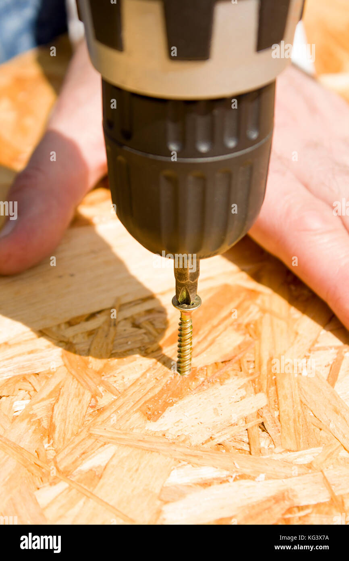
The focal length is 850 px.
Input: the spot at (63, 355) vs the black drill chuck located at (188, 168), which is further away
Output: The spot at (63, 355).
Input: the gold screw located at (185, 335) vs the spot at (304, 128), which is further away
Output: The spot at (304, 128).
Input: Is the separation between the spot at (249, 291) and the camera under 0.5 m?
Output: Yep.
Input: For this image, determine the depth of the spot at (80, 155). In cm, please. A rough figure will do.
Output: Approximately 35 cm.
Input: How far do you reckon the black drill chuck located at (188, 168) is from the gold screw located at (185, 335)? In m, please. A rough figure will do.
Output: Approximately 0.07 m.
